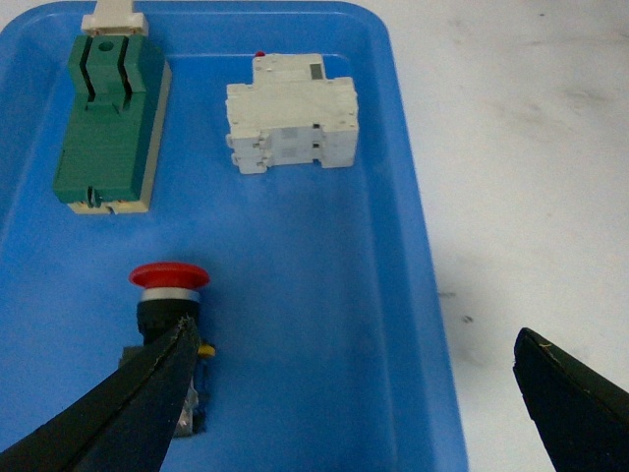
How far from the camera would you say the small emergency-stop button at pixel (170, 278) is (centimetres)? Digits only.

18

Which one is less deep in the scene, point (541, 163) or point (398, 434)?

point (398, 434)

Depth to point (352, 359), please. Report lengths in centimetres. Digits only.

20

